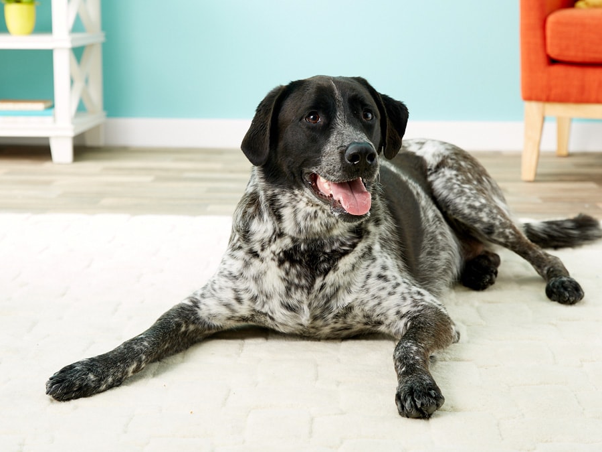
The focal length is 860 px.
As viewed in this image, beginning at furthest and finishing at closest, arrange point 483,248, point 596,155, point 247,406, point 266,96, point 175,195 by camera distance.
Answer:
1. point 596,155
2. point 175,195
3. point 483,248
4. point 266,96
5. point 247,406

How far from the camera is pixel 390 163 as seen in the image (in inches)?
106

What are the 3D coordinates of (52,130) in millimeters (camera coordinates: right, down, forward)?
(-1286, -491, 4426)

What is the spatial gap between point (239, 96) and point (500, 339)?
3074mm

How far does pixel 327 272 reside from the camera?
6.81 feet

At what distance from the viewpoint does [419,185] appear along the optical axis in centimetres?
272

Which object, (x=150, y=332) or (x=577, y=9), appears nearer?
(x=150, y=332)

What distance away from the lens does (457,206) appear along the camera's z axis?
8.92 ft

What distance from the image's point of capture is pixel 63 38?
4277 millimetres

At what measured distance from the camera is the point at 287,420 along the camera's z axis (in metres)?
1.72

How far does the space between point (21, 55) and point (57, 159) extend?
0.77 m

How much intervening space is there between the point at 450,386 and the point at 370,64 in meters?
3.24

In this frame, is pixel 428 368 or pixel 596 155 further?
pixel 596 155

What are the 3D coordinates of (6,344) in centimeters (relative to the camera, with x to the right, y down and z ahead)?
(-73, 29, 211)

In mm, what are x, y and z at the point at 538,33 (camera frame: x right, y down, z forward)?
(1088, -881, 3912)

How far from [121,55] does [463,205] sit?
2.83 metres

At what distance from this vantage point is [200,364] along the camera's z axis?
202 cm

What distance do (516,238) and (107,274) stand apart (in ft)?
4.25

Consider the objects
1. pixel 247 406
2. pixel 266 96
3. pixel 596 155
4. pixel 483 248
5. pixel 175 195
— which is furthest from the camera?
pixel 596 155

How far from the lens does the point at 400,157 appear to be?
9.32 ft

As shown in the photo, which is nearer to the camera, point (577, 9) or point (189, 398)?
point (189, 398)

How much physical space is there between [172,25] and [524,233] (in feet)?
8.76

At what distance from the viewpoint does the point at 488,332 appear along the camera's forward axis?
2.22 m
